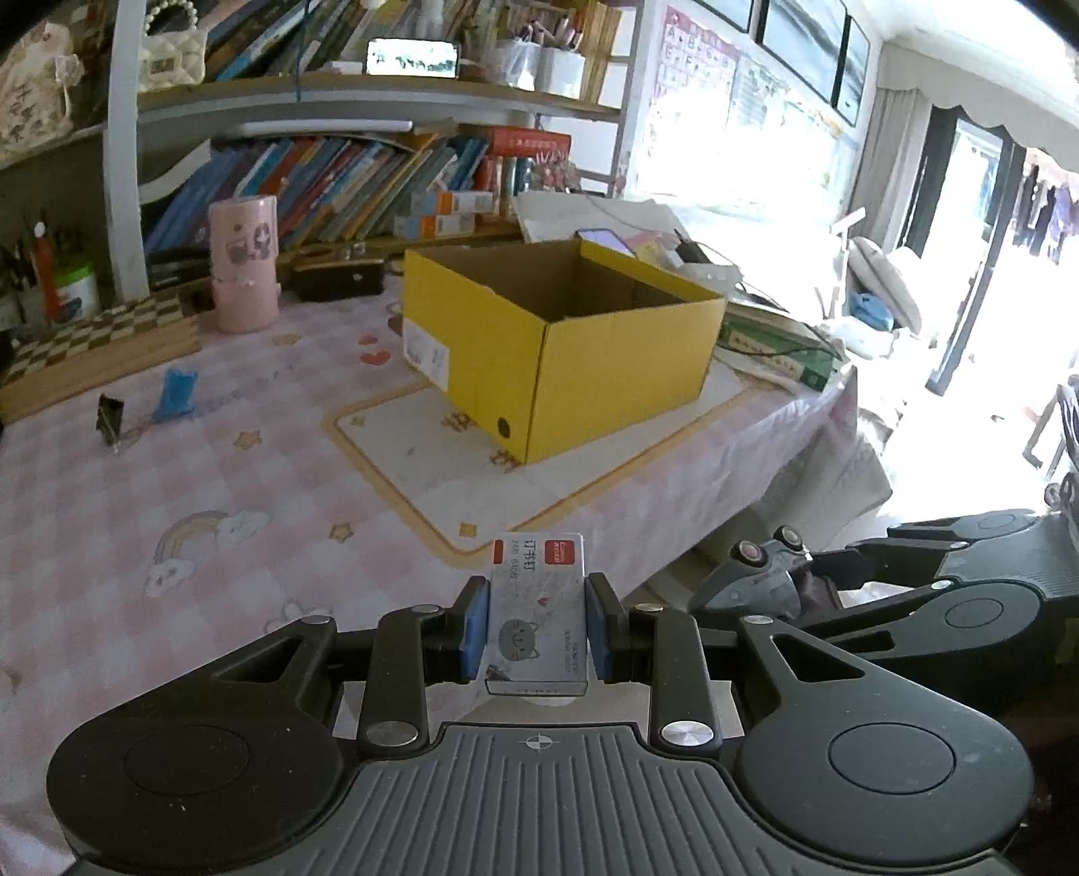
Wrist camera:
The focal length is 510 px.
Estimate the yellow carton's real width, not how big it looks in the image. Give it in centimetres. Just the number.
=> 31.0
